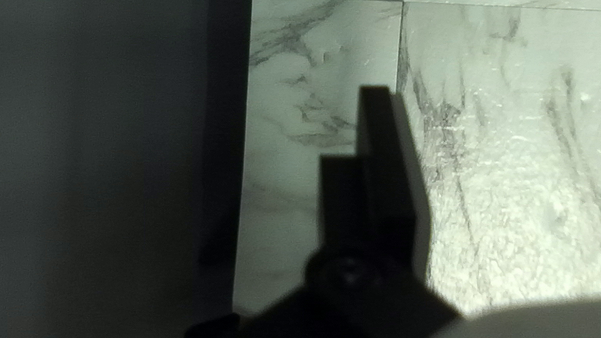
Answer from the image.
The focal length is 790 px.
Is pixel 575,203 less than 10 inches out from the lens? No.
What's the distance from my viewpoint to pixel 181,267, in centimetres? Approx. 87.0 centimetres.
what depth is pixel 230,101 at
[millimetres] Approx. 905 millimetres.
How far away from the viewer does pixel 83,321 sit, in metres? Approx. 0.767 metres.
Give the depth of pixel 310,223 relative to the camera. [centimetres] Approx. 73.1 centimetres.
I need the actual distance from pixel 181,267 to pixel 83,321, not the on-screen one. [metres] Approx. 0.135 metres.
